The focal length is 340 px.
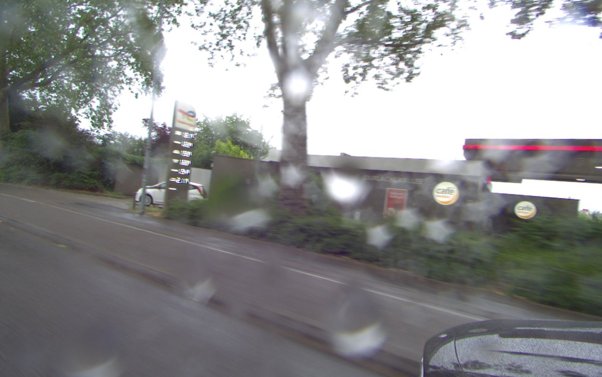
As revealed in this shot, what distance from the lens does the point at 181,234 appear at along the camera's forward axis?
9.02 meters

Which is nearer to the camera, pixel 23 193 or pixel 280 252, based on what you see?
pixel 280 252

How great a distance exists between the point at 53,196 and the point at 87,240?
36.8ft

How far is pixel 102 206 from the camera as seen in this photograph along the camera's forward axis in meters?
13.7

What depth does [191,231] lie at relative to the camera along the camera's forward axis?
9.70 m

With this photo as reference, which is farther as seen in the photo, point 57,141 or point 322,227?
point 57,141

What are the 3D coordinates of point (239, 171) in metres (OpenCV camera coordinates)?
(-4.26, -1.12, 23.45)

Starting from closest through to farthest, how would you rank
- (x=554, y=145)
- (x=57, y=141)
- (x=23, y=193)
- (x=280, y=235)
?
(x=280, y=235), (x=23, y=193), (x=554, y=145), (x=57, y=141)

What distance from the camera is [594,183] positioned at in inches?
948

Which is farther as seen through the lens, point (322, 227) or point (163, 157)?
point (163, 157)

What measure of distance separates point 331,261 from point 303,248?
1.18 m

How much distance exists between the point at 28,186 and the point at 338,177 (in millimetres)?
18409

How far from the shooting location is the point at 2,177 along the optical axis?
19553mm

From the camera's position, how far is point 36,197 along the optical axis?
47.0 feet

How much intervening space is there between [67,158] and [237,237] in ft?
52.0

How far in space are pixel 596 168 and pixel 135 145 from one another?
101 feet

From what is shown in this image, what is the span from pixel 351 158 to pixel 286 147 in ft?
41.1

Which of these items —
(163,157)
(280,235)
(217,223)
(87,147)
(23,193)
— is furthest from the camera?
(163,157)

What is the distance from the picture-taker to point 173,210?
11.7 m

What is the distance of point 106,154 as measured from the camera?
65.8ft

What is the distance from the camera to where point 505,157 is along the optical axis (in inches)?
756

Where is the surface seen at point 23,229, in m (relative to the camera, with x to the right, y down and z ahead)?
(-6.51, 0.92, 7.85)

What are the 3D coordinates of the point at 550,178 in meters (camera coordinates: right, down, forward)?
(18.58, -0.72, 25.46)
